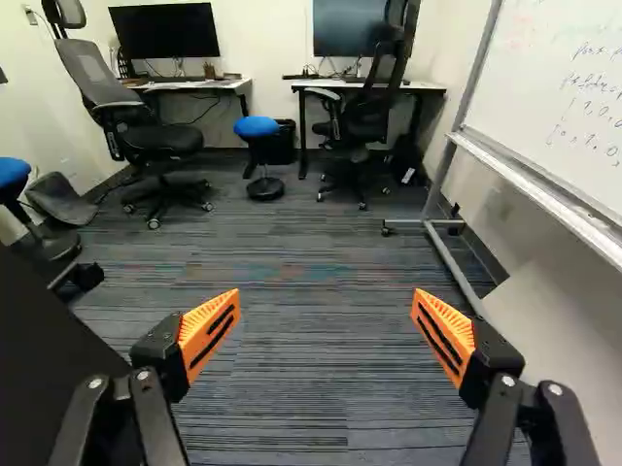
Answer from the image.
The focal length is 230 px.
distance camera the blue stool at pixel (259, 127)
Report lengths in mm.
1558
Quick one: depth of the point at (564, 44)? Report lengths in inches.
24.9
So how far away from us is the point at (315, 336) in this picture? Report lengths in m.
1.042
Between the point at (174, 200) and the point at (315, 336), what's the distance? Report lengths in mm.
1645
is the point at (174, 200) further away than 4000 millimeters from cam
No
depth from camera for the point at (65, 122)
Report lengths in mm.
1669
